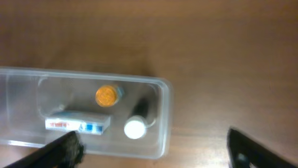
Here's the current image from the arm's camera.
Please say distance from gripper finger tip until the dark bottle at 135,128. Measure in mm.
around 141 mm
